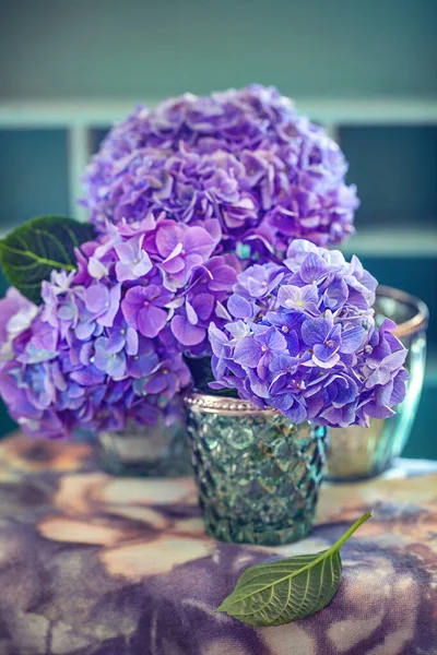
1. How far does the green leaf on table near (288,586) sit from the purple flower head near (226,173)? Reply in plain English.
In the real scene, the purple flower head near (226,173) and the green leaf on table near (288,586) are separated by 25.6 cm, point to point.
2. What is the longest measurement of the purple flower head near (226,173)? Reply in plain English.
Physically, the purple flower head near (226,173) is about 17.0 cm in length.
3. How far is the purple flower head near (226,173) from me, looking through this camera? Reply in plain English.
The camera is separated from the purple flower head near (226,173) by 83.9 cm.
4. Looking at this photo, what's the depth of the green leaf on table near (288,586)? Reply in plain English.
From the viewpoint of this photo, the green leaf on table near (288,586) is 76.1 cm away.
